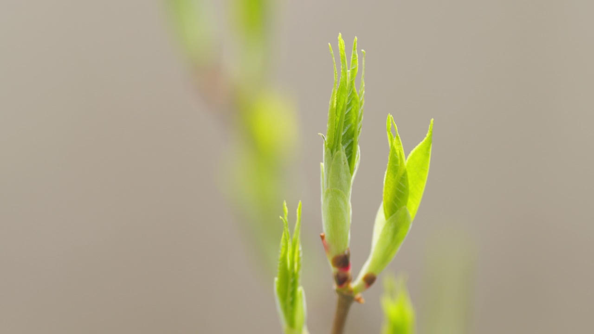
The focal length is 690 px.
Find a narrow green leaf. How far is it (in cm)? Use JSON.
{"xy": [351, 111], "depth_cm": 11.1}
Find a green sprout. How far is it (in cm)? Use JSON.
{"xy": [341, 161], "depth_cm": 11.2}
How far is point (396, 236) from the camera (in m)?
0.119
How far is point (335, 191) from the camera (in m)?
0.115
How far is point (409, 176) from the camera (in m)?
0.117
